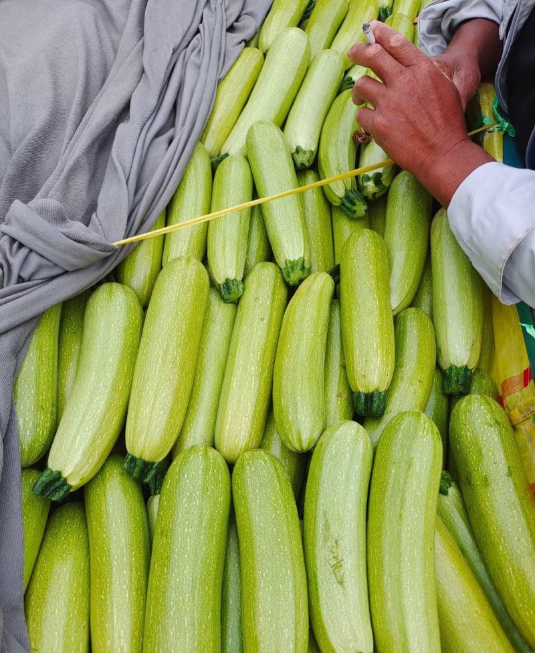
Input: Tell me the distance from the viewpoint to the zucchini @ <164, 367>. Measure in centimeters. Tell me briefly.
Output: In camera coordinates, the zucchini @ <164, 367> has a depth of 69.9cm.
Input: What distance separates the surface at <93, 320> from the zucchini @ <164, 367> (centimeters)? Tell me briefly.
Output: The estimated distance from the zucchini @ <164, 367> to the surface at <93, 320> is 9.4cm.
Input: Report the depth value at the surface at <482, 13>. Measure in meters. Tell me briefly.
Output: The camera sees the surface at <482, 13> at a depth of 0.911m.
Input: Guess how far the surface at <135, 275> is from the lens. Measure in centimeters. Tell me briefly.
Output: The camera is separated from the surface at <135, 275> by 79.3cm.
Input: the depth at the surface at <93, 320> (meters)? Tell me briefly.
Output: Measured from the camera, the surface at <93, 320> is 0.738m away.
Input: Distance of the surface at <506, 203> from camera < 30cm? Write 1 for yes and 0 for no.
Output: 0
